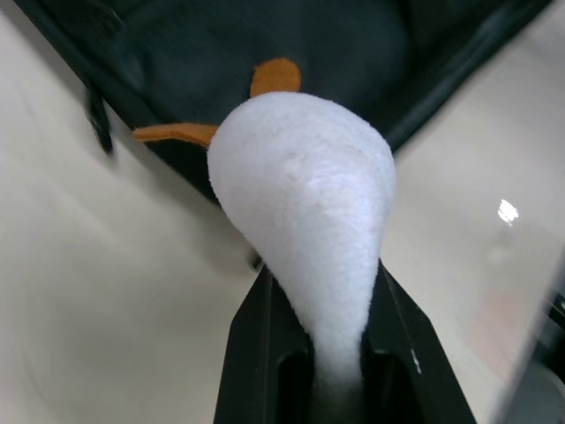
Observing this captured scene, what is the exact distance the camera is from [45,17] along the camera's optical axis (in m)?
0.153

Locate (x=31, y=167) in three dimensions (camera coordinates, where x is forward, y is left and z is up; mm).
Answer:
(144, 106, 18)

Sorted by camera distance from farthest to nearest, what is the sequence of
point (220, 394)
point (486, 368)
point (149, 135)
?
point (486, 368), point (149, 135), point (220, 394)

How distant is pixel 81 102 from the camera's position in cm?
15.3

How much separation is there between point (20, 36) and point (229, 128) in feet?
0.484

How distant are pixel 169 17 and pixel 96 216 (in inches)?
3.95

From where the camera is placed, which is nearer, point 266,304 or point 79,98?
point 266,304

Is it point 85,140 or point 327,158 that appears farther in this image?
point 85,140

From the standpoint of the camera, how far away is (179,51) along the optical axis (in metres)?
0.162

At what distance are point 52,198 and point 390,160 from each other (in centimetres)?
13.6

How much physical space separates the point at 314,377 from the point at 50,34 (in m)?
0.178

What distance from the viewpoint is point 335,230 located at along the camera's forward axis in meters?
0.058

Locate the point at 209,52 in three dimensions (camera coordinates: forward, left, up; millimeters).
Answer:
(165, 35, 76)

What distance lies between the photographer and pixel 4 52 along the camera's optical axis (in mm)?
153

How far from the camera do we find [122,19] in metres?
0.159

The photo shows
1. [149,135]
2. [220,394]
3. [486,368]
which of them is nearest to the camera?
[220,394]

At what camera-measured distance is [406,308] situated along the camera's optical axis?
0.062m

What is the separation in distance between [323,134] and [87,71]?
13.4 cm

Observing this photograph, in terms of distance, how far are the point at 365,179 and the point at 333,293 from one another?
0.021 m

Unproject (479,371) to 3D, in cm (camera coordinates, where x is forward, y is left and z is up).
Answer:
(16.3, -9.3, -7.6)

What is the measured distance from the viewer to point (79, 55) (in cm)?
15.1

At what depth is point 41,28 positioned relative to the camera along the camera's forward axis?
0.504ft

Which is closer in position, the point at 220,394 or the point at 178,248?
the point at 220,394
